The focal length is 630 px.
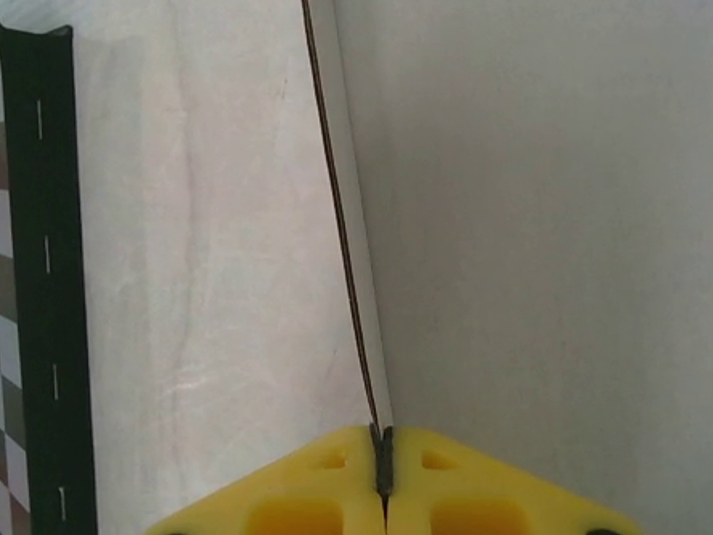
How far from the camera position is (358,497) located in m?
0.072

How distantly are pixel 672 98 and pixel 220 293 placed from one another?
0.208m

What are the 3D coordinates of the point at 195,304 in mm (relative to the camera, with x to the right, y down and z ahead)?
(-77, 17, 309)

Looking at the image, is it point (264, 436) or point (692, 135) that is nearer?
point (692, 135)

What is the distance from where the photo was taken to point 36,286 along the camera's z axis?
384mm

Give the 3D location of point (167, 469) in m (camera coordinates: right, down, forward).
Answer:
(-0.101, 0.109, 0.350)

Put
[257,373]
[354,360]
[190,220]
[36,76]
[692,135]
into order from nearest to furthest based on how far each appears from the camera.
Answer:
[692,135] → [354,360] → [257,373] → [190,220] → [36,76]

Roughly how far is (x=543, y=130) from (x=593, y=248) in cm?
3.2

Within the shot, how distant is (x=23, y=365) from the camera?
0.385m

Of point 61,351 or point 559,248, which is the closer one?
point 559,248

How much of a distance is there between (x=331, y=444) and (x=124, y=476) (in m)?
0.353

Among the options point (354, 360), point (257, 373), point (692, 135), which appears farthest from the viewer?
point (257, 373)

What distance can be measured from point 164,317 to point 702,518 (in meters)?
0.262

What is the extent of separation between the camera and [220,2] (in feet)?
0.871

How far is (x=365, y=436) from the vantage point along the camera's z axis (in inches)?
3.45

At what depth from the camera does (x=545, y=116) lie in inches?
6.20

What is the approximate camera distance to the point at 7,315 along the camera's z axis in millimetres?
392

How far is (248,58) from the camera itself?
25.6 centimetres

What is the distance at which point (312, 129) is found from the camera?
0.233 metres

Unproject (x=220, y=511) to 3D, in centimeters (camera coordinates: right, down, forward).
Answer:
(-1.5, 2.6, 7.1)

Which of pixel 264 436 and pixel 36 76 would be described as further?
pixel 36 76

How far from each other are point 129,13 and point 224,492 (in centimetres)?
31.4

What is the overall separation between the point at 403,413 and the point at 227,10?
183 millimetres
